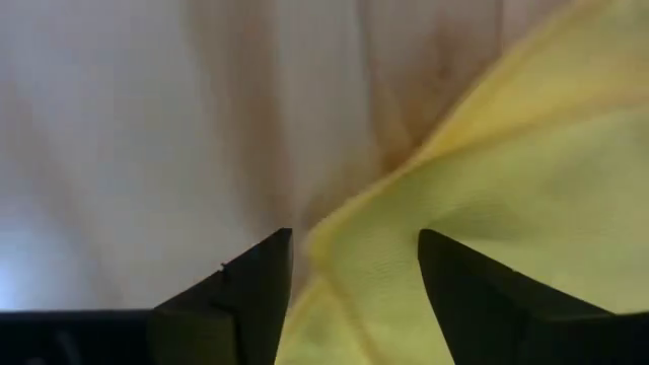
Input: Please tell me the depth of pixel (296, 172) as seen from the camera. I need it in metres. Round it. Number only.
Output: 0.10
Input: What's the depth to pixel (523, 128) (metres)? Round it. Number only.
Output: 0.10
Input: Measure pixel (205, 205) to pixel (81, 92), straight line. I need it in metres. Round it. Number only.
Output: 0.04
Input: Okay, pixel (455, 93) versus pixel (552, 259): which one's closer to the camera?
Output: pixel (455, 93)
